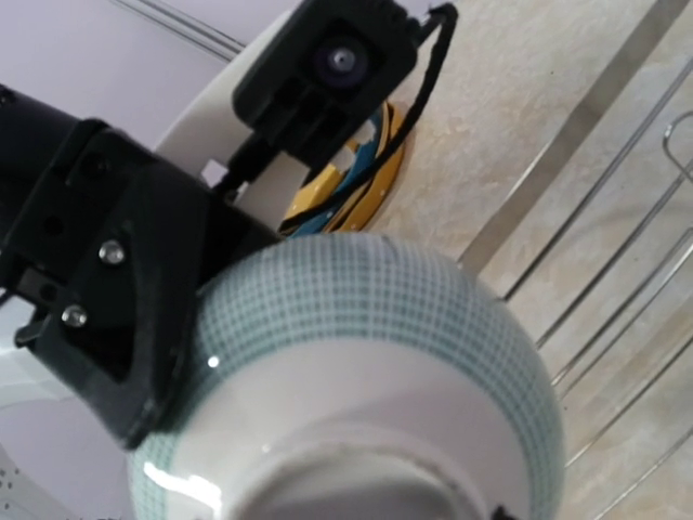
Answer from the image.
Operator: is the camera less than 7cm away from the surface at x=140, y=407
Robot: No
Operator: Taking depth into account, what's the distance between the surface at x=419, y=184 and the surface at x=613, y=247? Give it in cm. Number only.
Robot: 24.3
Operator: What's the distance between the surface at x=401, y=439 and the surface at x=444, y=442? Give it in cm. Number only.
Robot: 0.8
